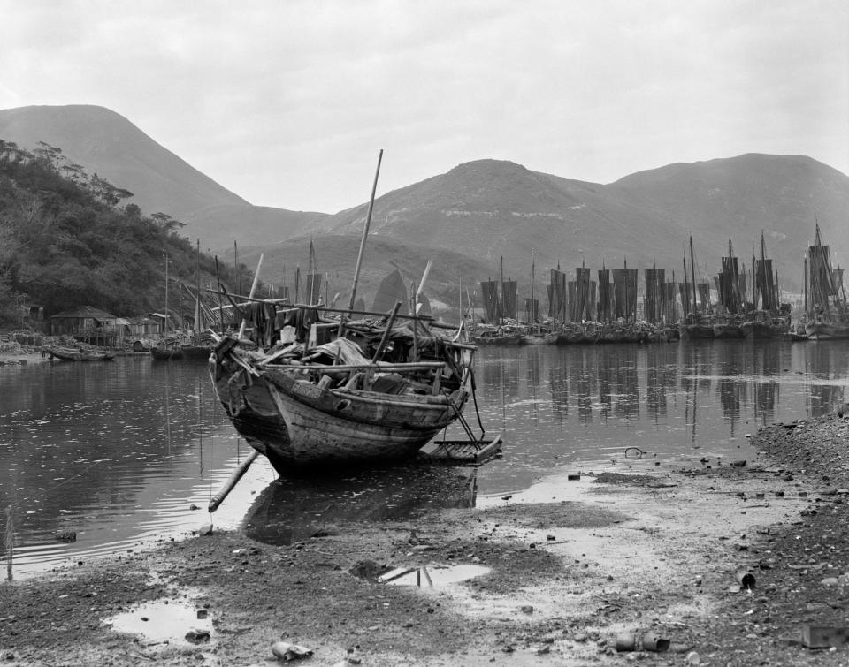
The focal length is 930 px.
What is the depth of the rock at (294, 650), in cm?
855.5
